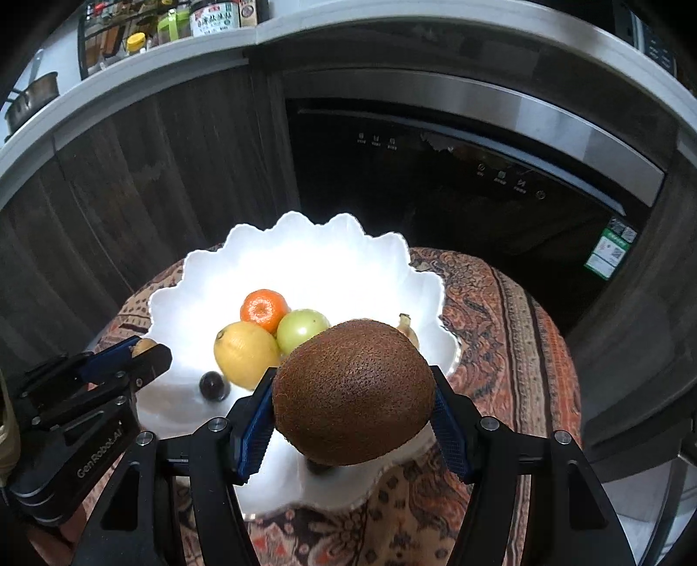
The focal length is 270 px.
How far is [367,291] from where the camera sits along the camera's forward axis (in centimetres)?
27.0

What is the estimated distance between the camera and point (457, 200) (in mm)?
342

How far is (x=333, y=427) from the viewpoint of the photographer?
0.258 ft

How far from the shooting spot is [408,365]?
0.281 feet

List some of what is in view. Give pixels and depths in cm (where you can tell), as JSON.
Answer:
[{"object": "dark plum", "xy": [214, 384], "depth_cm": 20.7}, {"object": "big brown kiwi", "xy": [354, 385], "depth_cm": 8.1}, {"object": "pale countertop", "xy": [131, 79]}]

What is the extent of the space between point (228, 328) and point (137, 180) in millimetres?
334

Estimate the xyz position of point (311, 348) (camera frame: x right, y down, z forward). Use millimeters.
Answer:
(-14, 17, 95)

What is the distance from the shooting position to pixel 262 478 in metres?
0.162

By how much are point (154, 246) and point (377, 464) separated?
18.63 inches

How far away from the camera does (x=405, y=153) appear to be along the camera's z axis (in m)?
0.342

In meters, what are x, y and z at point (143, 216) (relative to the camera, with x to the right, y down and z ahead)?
(-0.346, -0.138, 0.330)

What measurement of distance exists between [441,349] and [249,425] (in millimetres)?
150

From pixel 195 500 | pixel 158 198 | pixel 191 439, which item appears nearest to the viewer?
pixel 195 500

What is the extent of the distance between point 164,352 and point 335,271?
0.189m

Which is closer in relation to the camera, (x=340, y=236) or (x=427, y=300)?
(x=427, y=300)

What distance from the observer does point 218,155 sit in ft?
1.292

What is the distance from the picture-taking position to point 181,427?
174 millimetres

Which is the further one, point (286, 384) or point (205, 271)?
point (205, 271)
